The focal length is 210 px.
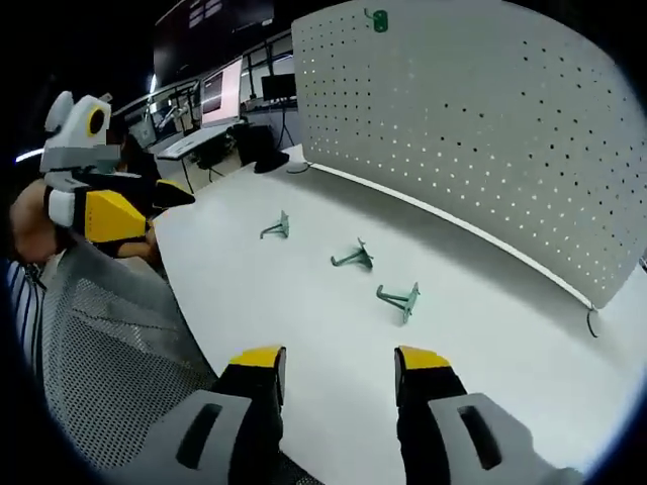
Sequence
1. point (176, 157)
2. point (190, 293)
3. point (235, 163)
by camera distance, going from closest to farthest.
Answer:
point (190, 293)
point (176, 157)
point (235, 163)

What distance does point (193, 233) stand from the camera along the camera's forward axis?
32.3cm

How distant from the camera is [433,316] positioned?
19.6cm

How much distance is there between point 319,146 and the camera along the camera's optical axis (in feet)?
1.40

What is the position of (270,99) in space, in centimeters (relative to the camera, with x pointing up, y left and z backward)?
(190.5, 83.6, -216.7)

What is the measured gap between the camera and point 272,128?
83.71 inches

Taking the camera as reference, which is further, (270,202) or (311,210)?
(270,202)

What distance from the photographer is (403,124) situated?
0.28 metres

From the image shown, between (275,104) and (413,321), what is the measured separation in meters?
2.94

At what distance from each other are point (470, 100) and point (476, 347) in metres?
0.29

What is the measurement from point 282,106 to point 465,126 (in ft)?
8.14

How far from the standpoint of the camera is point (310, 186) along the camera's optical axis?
1.338 ft

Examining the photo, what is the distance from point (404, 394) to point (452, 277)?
0.662 ft

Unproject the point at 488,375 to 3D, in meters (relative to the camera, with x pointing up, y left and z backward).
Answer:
(-0.123, -0.148, -0.138)

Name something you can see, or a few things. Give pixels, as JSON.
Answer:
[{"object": "grey mesh chair", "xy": [101, 344]}]

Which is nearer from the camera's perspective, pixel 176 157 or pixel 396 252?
pixel 396 252

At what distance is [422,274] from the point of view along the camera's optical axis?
23.7cm

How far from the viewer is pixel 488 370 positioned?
0.466 ft
